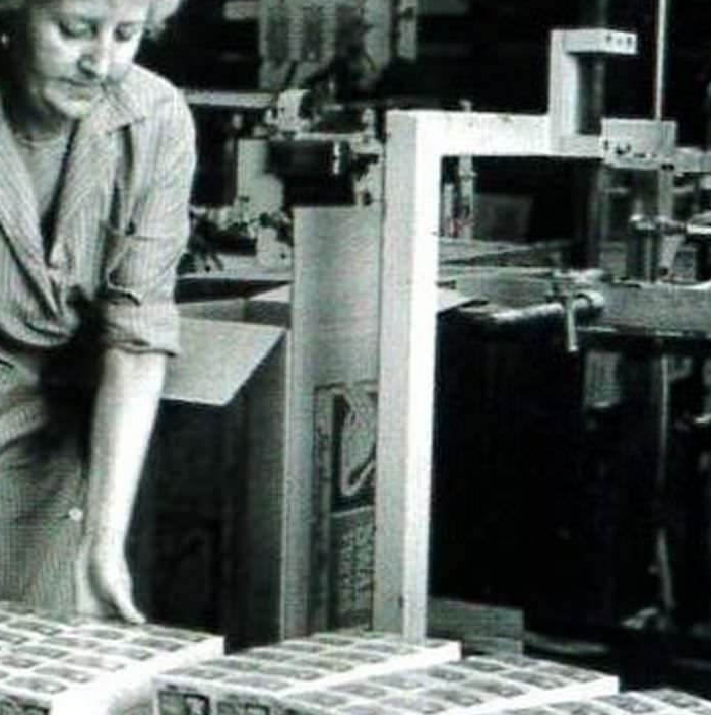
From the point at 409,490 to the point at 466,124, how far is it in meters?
0.51

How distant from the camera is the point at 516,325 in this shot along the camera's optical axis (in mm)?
3334

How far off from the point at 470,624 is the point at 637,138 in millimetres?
1407

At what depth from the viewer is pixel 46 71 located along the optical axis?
235 centimetres

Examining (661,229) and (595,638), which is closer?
(661,229)

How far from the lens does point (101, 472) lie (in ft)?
8.49

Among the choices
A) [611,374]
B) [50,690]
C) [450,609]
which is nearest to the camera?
[50,690]

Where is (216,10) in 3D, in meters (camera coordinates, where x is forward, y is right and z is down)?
(10.53, -0.76, -1.90)

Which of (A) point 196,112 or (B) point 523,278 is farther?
(A) point 196,112

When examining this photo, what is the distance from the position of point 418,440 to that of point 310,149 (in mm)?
2356

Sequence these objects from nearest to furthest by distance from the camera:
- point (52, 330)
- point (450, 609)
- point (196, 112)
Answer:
point (52, 330)
point (450, 609)
point (196, 112)

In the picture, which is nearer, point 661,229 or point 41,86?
point 41,86

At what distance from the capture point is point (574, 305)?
10.4 feet

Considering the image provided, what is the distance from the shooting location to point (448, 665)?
2289 millimetres

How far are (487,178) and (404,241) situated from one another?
23.6 ft

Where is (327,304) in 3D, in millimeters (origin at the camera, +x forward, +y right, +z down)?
(3170, -46, -88)

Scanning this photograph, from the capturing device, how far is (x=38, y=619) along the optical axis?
245 centimetres

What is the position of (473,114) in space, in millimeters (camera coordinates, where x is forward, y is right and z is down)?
(2639, 163, -335)

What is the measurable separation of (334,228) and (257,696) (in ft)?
3.73

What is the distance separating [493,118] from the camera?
268 centimetres

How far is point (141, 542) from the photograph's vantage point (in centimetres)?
419

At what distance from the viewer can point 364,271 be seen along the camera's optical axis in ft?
10.5

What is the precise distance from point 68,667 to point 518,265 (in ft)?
7.63
